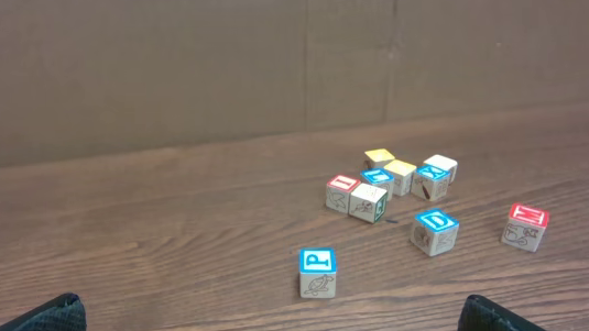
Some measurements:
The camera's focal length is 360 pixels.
To touch the blue-faced block at pixel column 317, row 272 and then the cream-faced block at pixel column 438, row 175, should the gripper travel to the right or left? right
A point further along the ray from the blue-faced block at pixel column 317, row 272 past the cream-faced block at pixel column 438, row 175 lies on which side of the cream-faced block at pixel column 438, row 175, right or left? right
Trimming the picture strip by strip from its top, does the cream-faced block at pixel column 438, row 175 survive longer than the blue-faced block at pixel column 317, row 272? no
